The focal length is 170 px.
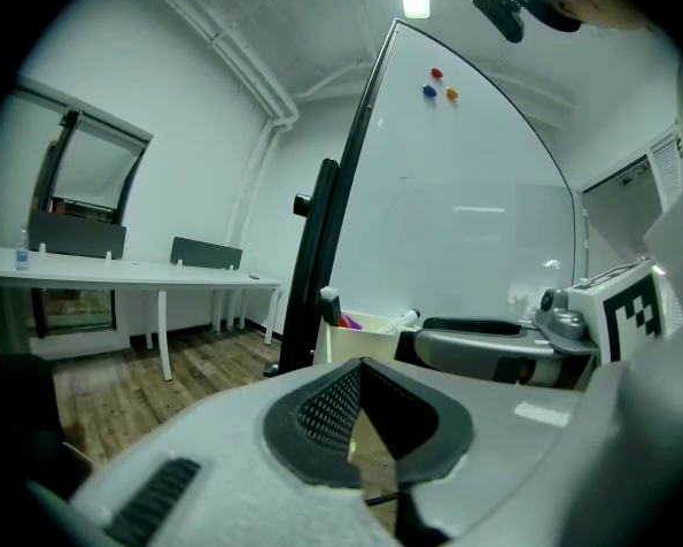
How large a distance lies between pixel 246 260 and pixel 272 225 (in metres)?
0.555

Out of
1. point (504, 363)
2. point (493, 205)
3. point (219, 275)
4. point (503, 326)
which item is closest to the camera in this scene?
point (504, 363)

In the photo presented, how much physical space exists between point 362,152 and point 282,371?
0.944 ft

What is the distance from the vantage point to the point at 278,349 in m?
1.817

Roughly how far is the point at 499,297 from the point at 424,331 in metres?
0.284

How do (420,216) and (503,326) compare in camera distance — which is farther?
(420,216)

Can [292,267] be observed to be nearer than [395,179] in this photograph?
No

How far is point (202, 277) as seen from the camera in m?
1.204

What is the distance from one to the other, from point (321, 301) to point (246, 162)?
7.997 ft

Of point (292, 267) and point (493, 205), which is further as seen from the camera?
point (292, 267)

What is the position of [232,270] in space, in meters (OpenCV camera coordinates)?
(-1.239, -0.034, 1.821)

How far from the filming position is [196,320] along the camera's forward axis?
1605 millimetres

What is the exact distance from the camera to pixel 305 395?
0.206 feet

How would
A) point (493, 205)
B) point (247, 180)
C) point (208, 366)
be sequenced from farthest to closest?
point (247, 180) > point (208, 366) > point (493, 205)

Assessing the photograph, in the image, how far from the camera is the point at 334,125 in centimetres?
176.9

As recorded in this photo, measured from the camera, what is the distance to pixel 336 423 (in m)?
0.073

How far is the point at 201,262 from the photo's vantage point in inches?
58.92

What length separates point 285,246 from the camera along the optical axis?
191.5cm

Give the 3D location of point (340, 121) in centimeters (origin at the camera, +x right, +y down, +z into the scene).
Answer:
(-4.8, -188.4, 175.1)

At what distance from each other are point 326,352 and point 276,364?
110 millimetres

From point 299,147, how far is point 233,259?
5.140 ft

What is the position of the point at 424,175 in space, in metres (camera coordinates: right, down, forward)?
(0.115, -0.141, 0.211)

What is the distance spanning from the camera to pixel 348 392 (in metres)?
0.085
